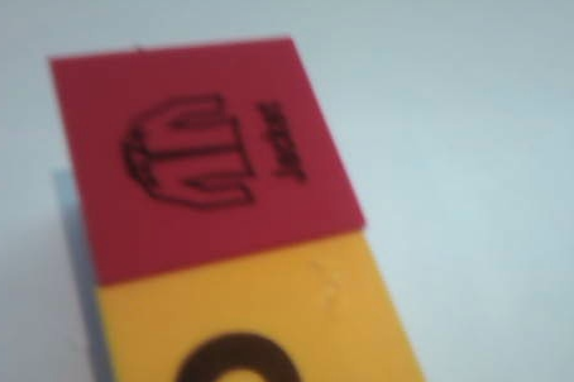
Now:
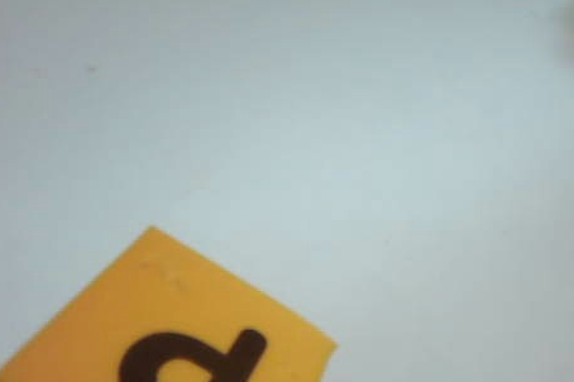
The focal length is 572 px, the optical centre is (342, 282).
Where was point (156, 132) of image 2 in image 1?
out of view
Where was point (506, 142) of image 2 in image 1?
out of view
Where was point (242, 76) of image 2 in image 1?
out of view
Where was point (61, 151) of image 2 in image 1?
out of view
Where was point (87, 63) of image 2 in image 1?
out of view
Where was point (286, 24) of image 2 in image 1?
out of view
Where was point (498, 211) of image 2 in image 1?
out of view
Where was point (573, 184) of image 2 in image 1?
out of view
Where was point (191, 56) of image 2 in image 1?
out of view
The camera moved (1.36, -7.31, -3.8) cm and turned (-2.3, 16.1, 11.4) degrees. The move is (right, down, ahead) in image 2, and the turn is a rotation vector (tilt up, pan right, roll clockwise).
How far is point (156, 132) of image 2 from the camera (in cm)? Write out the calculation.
Match in image 1: out of view, so can't triangulate
Estimated depth ~ 26.4 cm
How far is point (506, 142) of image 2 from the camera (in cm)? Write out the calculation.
Match in image 1: out of view, so can't triangulate
Estimated depth ~ 37.2 cm
